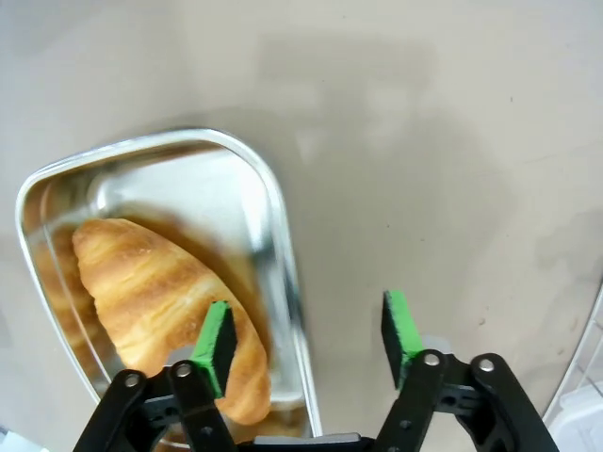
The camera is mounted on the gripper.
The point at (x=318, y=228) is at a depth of 16.4cm.
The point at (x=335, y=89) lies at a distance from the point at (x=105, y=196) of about 13.2cm.
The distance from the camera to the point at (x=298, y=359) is 18.9cm.
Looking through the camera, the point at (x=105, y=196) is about 16.6cm away.
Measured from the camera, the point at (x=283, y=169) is 15.5cm away.
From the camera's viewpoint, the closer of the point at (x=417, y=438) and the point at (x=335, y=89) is the point at (x=417, y=438).
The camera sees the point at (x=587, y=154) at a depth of 13.6cm.
